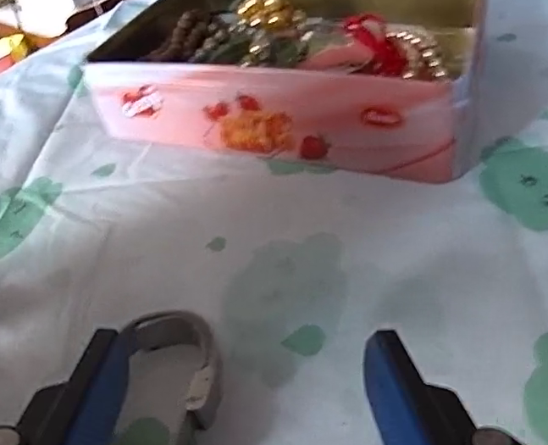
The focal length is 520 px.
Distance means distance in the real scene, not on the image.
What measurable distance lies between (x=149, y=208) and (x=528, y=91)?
209mm

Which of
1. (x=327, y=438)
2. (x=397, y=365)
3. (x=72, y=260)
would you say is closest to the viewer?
(x=397, y=365)

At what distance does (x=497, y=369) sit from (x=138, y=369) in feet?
0.40

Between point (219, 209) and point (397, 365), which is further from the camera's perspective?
point (219, 209)

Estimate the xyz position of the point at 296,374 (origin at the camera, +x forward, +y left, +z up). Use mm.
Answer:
(164, -8, -49)

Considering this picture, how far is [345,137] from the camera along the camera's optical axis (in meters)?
0.22

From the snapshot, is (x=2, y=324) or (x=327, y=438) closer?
(x=327, y=438)

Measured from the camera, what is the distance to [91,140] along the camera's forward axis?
0.29 m

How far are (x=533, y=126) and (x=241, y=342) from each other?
6.89 inches

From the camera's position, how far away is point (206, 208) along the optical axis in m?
0.23

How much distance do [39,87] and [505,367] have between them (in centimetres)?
33.9

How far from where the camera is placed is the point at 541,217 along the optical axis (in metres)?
0.19

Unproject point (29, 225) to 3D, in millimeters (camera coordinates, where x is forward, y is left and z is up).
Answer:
(239, 122, -2)

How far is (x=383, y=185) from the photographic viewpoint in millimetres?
223

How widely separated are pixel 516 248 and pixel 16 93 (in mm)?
335

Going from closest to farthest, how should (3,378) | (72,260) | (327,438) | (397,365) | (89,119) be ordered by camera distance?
(397,365), (327,438), (3,378), (72,260), (89,119)

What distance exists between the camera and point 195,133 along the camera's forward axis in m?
0.26

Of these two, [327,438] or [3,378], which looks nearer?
[327,438]

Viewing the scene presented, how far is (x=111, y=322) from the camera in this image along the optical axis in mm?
190

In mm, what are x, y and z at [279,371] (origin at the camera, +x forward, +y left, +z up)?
(166, -2, -49)

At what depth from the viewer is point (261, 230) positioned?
0.21 meters

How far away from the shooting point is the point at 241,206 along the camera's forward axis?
227 mm

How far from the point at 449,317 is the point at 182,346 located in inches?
3.68
